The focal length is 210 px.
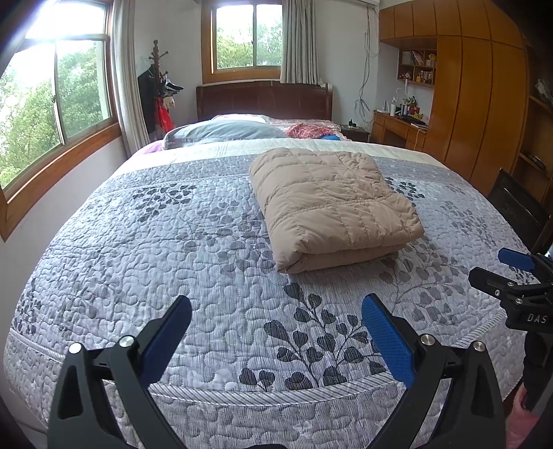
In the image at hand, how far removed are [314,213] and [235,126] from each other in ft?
3.152

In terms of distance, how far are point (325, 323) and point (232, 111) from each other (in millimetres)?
2778

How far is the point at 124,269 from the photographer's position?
28.7 cm

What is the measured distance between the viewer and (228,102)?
2.273 m

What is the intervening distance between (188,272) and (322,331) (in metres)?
0.204

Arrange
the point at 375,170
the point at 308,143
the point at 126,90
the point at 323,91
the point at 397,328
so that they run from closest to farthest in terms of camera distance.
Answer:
the point at 397,328 → the point at 375,170 → the point at 308,143 → the point at 126,90 → the point at 323,91

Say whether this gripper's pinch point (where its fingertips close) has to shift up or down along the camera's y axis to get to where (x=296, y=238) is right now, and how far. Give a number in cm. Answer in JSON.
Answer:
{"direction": "up", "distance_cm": 3.1}

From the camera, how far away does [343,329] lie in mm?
234

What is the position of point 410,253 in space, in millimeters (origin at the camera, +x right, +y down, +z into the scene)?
(238, 32, 324)

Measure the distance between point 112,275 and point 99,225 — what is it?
202 millimetres

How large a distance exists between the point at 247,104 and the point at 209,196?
2.444m

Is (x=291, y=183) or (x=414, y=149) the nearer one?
(x=291, y=183)

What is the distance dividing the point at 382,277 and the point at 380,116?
292.1 cm

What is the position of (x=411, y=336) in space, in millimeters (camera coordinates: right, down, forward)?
(57, 43, 69)

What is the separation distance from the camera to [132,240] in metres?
0.340

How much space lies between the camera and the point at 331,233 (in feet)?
0.841

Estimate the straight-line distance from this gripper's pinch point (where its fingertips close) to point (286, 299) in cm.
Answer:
14.5

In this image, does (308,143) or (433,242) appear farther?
(308,143)

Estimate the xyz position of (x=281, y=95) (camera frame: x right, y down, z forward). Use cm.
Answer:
(6.1, -177.6, 225.9)

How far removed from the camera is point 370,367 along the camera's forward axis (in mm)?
193

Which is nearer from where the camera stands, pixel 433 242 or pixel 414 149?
pixel 433 242

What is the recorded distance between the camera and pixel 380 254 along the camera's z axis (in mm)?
303

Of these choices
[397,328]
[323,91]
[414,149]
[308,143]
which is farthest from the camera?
[323,91]

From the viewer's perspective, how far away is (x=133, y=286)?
26.4 centimetres

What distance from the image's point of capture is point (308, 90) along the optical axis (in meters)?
2.225

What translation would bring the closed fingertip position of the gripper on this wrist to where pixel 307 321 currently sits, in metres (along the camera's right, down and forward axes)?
(0.038, 0.072, 0.114)

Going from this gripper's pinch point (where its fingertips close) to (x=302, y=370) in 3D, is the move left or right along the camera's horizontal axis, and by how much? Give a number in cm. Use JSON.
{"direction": "right", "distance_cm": 2.8}
